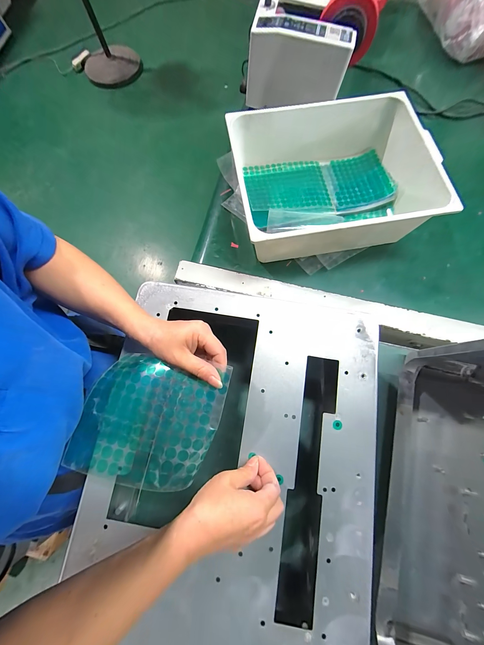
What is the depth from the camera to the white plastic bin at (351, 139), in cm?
46.7
